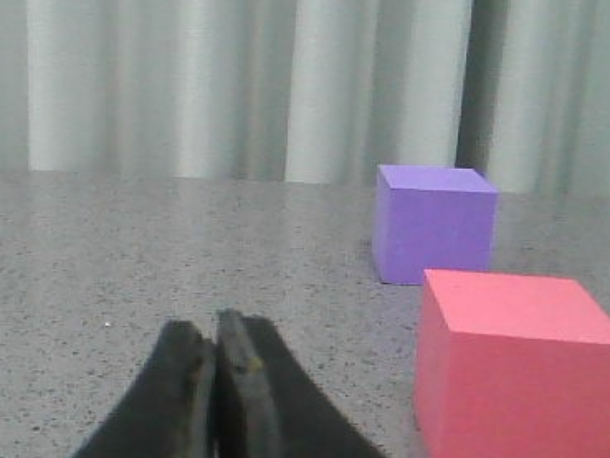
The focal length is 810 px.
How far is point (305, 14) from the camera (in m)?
0.680
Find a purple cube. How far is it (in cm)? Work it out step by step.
Pixel: (433, 217)
Edges: (375, 222), (492, 230)
Apparent size = √((492 - 375)² + (230 - 222)²) = 117 px
True size ≈ 6.7 cm
Depth = focal length × true size / apparent size = 810 × 6.7 / 117 = 46.4 cm
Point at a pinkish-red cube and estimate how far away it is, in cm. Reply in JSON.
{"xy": [521, 357], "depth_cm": 27.8}
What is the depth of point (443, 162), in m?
0.707
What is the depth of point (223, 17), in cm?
69.3
